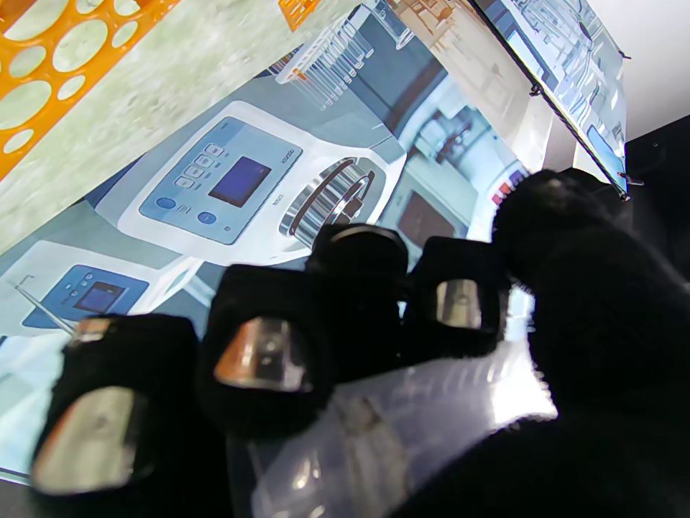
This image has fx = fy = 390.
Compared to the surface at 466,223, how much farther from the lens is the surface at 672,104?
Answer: 2164 millimetres.
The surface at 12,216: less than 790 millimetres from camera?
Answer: Yes.
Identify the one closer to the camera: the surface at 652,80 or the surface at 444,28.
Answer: The surface at 444,28.
